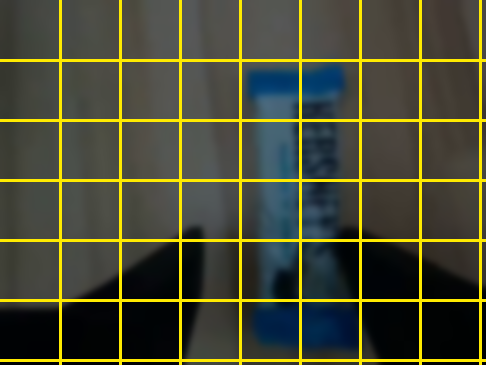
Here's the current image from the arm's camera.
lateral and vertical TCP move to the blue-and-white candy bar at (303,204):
Right 0.3 inches; up 0.5 inches.
